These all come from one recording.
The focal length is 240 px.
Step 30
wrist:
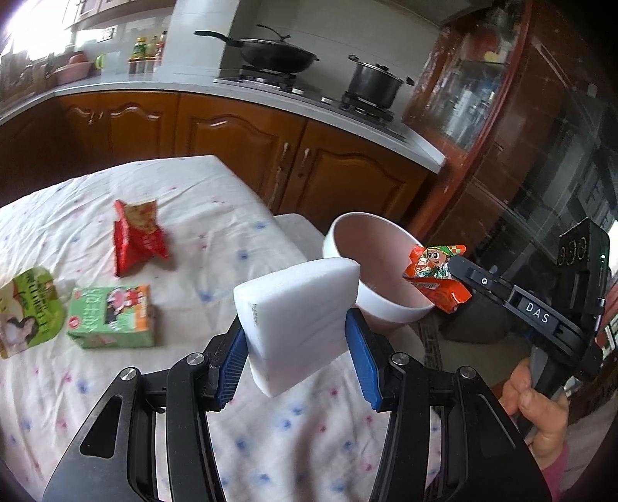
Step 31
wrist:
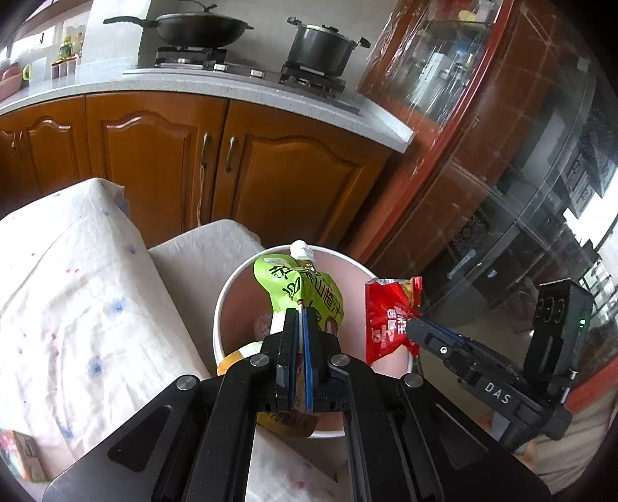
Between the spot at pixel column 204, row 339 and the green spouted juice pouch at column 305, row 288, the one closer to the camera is the green spouted juice pouch at column 305, row 288.
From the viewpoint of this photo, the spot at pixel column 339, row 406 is 0.068 metres away.
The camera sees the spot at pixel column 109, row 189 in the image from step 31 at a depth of 0.291 metres.
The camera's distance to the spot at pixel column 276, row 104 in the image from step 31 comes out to 0.467 metres.
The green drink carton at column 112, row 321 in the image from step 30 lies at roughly 0.147 metres from the camera.
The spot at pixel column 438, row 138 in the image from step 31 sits 0.460 metres from the camera.
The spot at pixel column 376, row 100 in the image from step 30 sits 0.767 metres from the camera.
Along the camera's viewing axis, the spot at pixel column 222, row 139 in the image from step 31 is 0.537 metres out.
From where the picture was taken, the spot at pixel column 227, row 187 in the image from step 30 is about 0.362 metres away.
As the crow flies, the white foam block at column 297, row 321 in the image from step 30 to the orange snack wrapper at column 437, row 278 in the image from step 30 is 0.149 metres.
